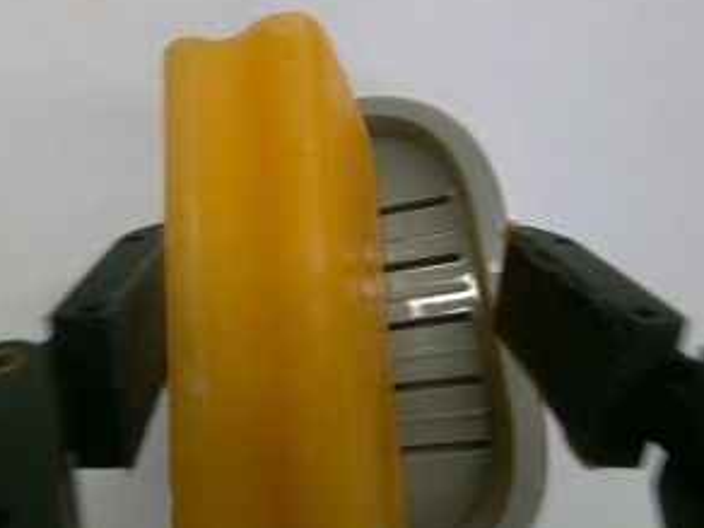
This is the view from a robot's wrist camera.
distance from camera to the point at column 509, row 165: 20.2cm
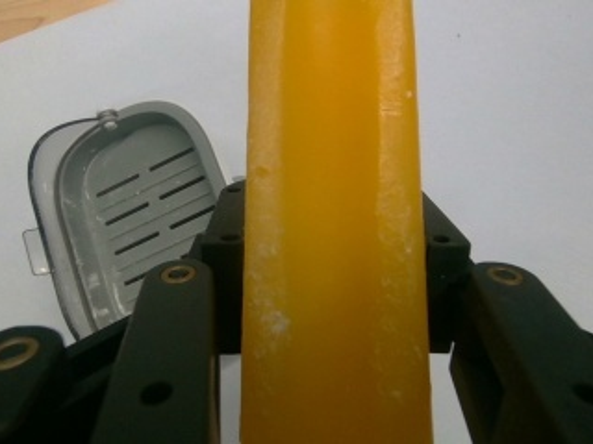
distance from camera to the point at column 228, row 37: 26.6cm
